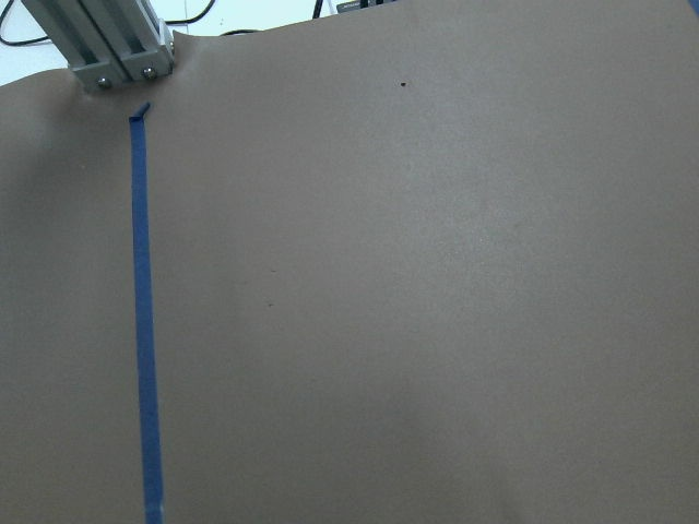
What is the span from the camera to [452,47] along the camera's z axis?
0.358 meters

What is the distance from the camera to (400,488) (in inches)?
9.84

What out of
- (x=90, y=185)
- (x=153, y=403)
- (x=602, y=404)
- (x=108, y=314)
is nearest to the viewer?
(x=602, y=404)

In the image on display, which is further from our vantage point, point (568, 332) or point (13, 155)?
point (13, 155)

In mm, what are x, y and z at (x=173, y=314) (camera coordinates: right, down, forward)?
(-104, 32, 297)

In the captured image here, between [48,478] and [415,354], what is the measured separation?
0.206 metres

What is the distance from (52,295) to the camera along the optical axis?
309mm

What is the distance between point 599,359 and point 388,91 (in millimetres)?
215

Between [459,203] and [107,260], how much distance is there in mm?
221

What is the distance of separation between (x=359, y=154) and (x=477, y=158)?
0.247 ft

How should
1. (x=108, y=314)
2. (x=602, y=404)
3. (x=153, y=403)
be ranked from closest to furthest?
(x=602, y=404) < (x=153, y=403) < (x=108, y=314)

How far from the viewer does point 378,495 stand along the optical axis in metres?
0.249

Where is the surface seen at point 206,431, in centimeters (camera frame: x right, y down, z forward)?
(-7.7, 9.1, 26.9)

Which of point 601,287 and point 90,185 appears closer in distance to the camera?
point 601,287

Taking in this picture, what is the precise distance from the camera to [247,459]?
0.261 metres

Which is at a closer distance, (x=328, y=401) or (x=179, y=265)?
(x=328, y=401)

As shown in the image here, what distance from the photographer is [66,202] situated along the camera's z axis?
1.100 ft

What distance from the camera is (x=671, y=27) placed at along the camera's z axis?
348 millimetres

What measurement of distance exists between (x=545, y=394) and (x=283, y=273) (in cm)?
15.9

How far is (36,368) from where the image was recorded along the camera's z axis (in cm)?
29.1

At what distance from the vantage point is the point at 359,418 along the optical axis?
26.5 cm

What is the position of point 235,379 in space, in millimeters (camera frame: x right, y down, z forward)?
(-64, 66, 279)

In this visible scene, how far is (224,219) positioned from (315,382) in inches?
4.69
